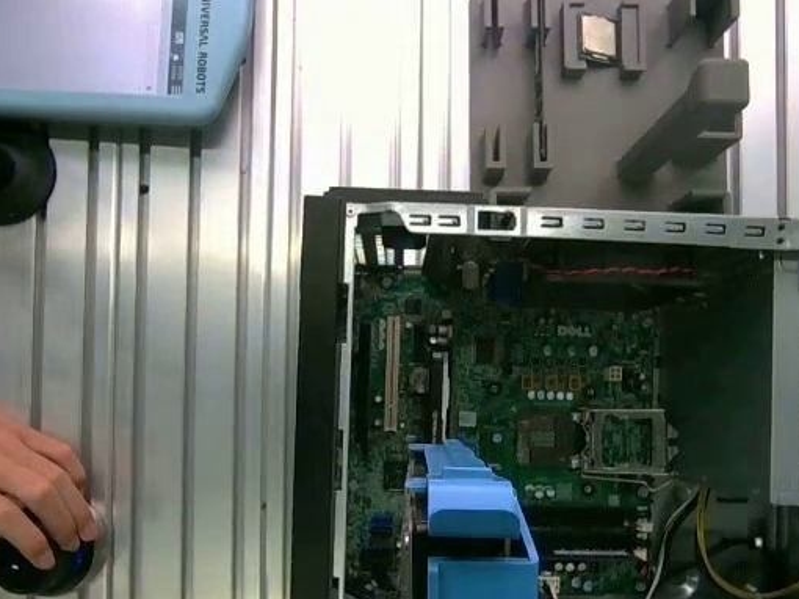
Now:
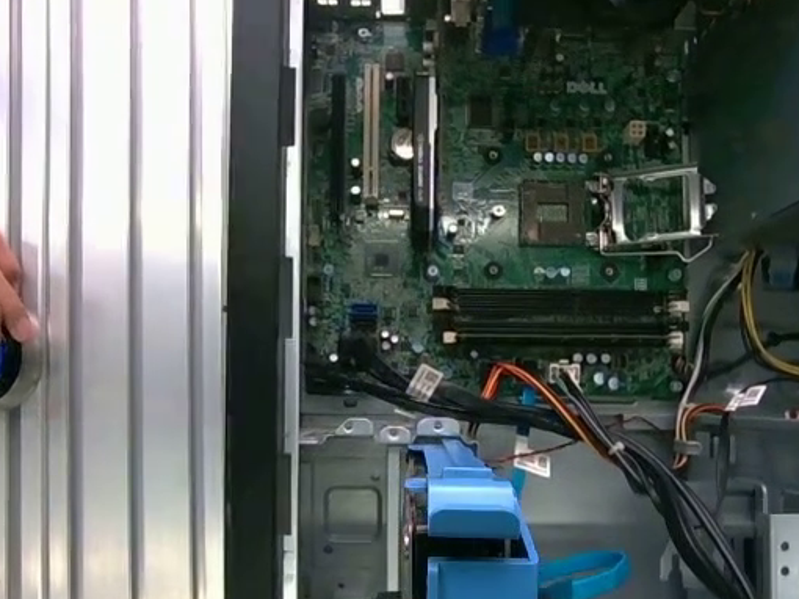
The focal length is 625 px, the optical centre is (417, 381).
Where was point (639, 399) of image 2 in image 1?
[609, 594]
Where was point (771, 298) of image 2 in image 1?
[723, 508]
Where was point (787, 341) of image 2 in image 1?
[735, 545]
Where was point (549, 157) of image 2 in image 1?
[541, 395]
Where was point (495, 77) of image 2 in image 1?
[498, 321]
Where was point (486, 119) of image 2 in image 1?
[489, 358]
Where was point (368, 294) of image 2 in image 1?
[386, 505]
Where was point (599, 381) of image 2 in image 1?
[576, 585]
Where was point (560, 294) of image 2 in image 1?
[546, 509]
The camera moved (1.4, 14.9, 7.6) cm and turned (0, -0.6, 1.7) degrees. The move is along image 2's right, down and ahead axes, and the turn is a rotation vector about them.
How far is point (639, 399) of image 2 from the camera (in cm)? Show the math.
Match in image 1: (609, 594)
Lens distortion: small
Without the rotation = (609, 594) rotated by (0, 0.6, -1.7) degrees = (622, 589)
Parallax in y = 589 - 399 = 190 px
Pixels from centre = 589 - 381 = 208 px
Depth = (focal length * move down - pixels from centre * move ahead) / parallax = (625 * 14.9 - 208 * 7.6) / 190 = (9312.5 - 1580.8) / 190 = 7731.7 / 190 = 40.7 cm
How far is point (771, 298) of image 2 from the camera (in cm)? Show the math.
Match in image 1: (723, 508)
Lens distortion: small
Without the rotation = (723, 508) rotated by (0, 0.6, -1.7) degrees = (735, 499)
Parallax in y = 499 - 298 = 201 px
Pixels from centre = 499 - 381 = 118 px
Depth = (focal length * move down - pixels from centre * move ahead) / parallax = (625 * 14.9 - 118 * 7.6) / 201 = (9312.5 - 896.8) / 201 = 8415.7 / 201 = 41.9 cm
